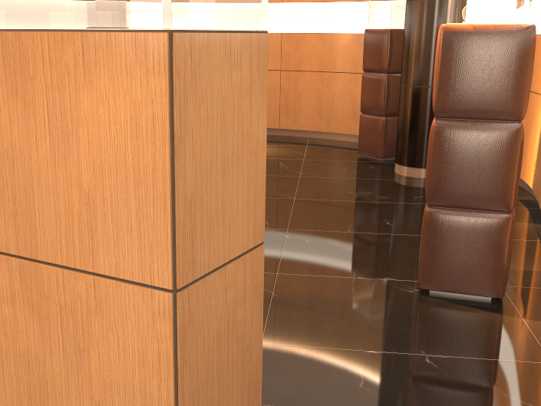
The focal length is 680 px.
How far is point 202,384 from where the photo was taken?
152cm

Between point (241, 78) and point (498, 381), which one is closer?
point (241, 78)

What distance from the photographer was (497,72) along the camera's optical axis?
3.56 metres

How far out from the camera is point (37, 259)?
5.05 ft

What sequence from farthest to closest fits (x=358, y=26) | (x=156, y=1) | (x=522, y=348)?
1. (x=358, y=26)
2. (x=522, y=348)
3. (x=156, y=1)

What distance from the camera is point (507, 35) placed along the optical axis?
351 cm

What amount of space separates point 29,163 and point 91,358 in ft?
1.51

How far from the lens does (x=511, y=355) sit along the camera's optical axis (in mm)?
3229

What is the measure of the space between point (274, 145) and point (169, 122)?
25.7ft

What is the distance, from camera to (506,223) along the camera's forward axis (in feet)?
12.2

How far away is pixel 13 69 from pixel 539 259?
4.01m

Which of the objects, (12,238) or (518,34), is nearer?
(12,238)

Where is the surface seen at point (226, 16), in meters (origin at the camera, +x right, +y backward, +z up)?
(-0.09, -1.43, 0.39)

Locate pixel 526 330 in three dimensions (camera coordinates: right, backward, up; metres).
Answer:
(1.30, -3.51, -0.65)

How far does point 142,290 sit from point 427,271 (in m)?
2.74

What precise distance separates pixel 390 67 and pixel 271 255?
3973 mm

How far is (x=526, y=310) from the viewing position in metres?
3.77

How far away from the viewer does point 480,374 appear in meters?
3.04

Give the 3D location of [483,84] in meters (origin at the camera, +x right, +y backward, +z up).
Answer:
(1.10, -3.59, 0.61)

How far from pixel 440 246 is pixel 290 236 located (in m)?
1.42

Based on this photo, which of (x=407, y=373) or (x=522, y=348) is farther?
(x=522, y=348)

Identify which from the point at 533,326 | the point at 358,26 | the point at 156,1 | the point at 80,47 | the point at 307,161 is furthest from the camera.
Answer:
the point at 358,26

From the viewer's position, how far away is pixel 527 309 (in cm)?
378
